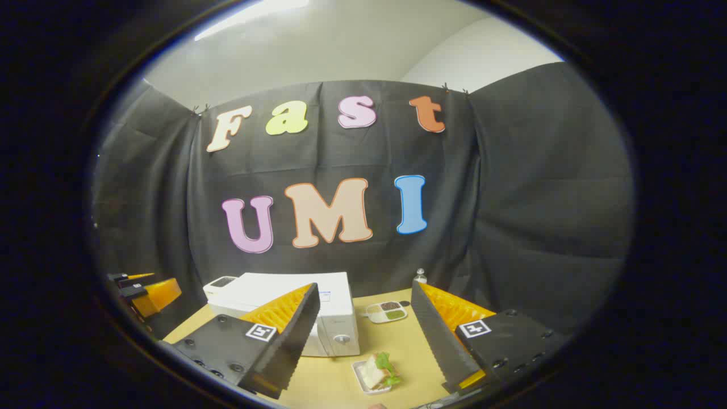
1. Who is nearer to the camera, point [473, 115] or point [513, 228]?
Point [513, 228]
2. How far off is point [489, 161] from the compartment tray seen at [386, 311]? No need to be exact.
1035 mm
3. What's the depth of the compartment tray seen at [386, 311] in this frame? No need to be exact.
678 mm
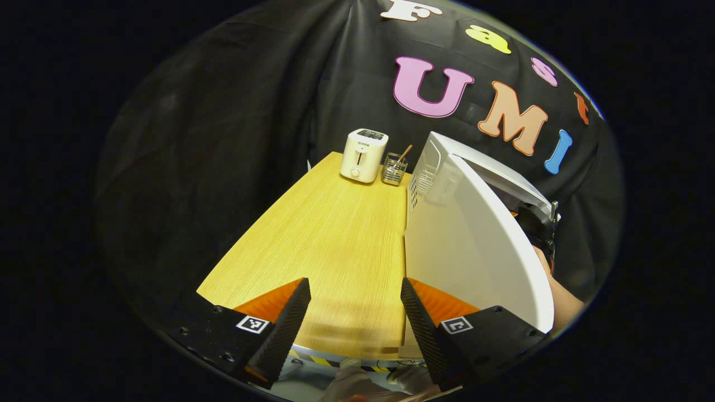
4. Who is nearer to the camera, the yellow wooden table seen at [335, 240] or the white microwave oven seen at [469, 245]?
The white microwave oven
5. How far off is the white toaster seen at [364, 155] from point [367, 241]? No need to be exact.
298 mm
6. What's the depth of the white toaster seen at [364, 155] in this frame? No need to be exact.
526 mm
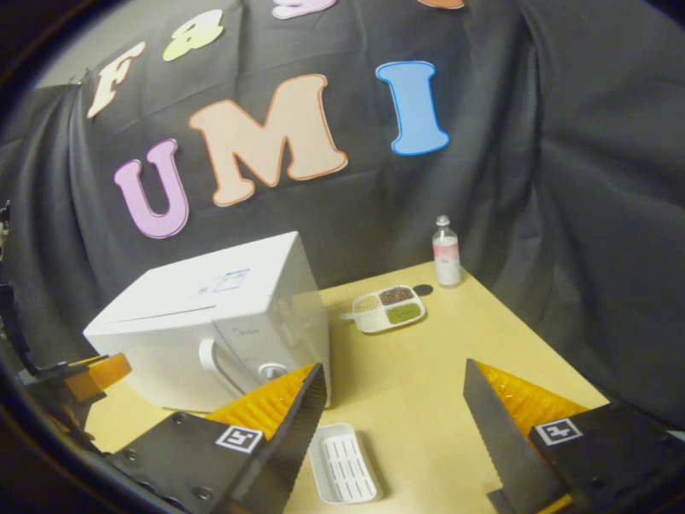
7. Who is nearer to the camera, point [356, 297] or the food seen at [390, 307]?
The food seen at [390, 307]
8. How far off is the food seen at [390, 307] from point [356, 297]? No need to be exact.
132 mm
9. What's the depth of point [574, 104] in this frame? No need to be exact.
414 mm
